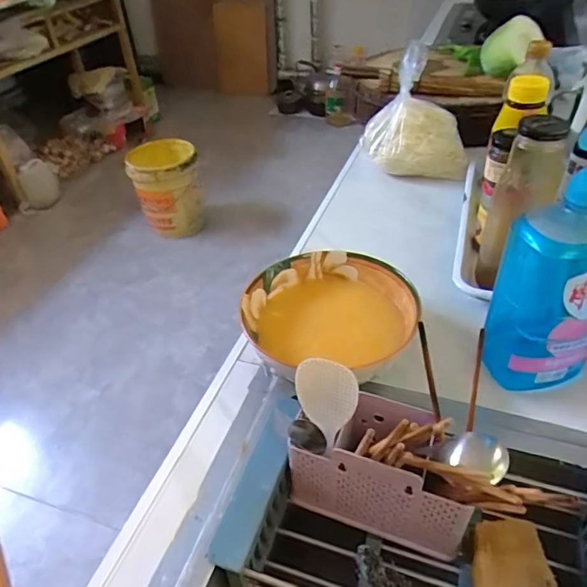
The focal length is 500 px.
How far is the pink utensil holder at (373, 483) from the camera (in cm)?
51.6
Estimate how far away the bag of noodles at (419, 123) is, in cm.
94.5
